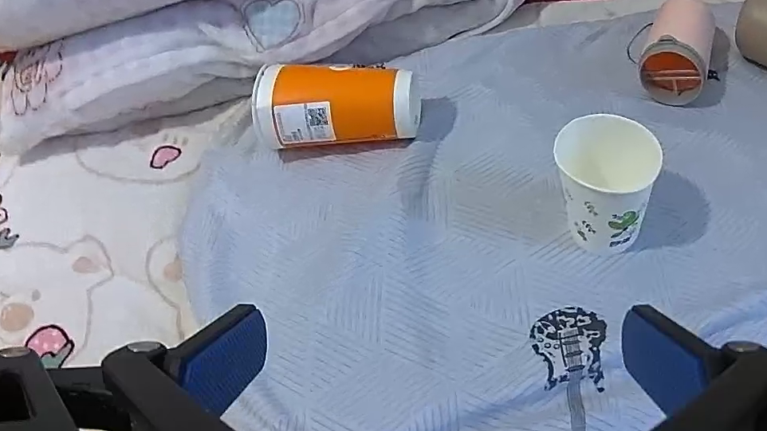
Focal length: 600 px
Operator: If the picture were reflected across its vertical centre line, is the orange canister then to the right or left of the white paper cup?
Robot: right
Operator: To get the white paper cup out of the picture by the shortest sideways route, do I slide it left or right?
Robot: right
